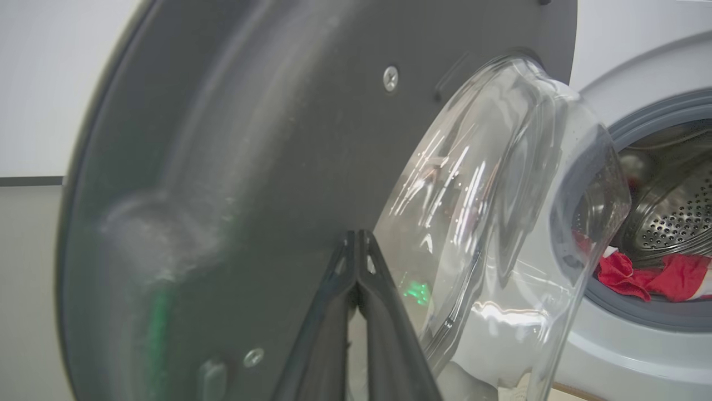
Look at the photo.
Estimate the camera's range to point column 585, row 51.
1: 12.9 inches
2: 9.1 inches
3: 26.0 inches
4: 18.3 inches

1

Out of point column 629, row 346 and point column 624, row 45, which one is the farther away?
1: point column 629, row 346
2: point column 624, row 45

1

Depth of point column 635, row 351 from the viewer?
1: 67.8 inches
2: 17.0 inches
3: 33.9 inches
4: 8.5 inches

2

